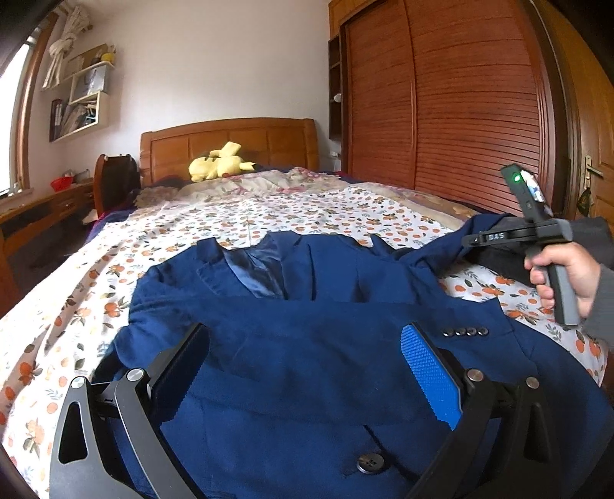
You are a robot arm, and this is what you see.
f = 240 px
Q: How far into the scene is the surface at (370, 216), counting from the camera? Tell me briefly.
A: 0.73 meters, roughly.
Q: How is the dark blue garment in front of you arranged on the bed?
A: Spread out flat
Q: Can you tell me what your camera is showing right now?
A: A dark blue jacket is laid out on a bed in a bedroom with a large wooden wardrobe, while a hand on the right holds a black gripper device.
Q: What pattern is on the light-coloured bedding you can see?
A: It has a pattern of small orange fruits or flowers with leaves on a white background.
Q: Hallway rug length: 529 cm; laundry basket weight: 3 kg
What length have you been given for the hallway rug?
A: The hallway rug is 529 cm long.
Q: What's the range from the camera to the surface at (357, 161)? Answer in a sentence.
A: That's 1.58 meters.
